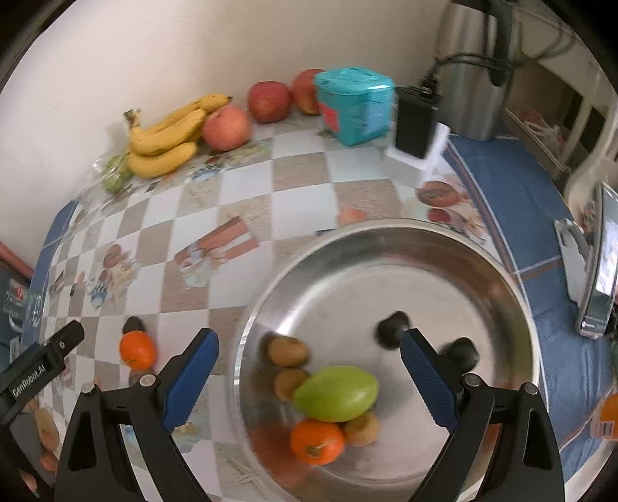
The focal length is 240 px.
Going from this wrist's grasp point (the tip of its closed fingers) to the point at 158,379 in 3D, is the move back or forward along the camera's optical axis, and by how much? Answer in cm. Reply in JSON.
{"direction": "back", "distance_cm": 6.3}

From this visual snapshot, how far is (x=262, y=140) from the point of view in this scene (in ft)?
1.001

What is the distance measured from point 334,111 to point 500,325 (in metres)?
0.277

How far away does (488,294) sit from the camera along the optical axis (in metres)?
0.151

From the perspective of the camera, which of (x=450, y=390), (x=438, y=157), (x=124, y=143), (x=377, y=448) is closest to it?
(x=450, y=390)

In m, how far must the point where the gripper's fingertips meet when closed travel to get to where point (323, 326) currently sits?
0.054

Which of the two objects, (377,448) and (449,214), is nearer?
(377,448)

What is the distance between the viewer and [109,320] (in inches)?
8.67

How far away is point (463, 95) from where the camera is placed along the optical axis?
0.215 metres

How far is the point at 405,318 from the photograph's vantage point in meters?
0.154

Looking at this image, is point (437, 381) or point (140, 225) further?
point (140, 225)

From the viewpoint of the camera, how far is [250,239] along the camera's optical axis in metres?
0.228

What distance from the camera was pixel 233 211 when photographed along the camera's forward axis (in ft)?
0.818

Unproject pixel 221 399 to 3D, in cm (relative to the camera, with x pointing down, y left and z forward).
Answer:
(11.3, 7.2, 16.7)

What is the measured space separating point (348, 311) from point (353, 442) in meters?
0.101

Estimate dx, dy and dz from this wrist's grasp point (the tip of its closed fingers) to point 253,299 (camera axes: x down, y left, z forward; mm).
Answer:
(-12, 40, 37)

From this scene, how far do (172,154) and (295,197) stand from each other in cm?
22.8

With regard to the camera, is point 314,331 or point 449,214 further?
point 449,214

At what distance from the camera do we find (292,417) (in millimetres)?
152

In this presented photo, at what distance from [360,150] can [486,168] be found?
174 millimetres

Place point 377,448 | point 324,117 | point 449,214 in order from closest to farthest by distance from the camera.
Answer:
point 377,448 < point 449,214 < point 324,117

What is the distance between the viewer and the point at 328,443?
0.117 metres

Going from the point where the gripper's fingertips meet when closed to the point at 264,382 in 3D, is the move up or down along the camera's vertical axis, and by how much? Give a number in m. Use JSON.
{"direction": "down", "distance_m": 0.050}

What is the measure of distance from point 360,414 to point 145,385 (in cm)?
12.5

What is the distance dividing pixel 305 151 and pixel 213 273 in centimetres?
18.5

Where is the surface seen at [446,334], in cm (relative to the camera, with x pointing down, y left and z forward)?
(5.5, -11.0, 16.0)

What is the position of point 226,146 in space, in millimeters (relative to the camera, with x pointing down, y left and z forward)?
(-169, 115, 293)
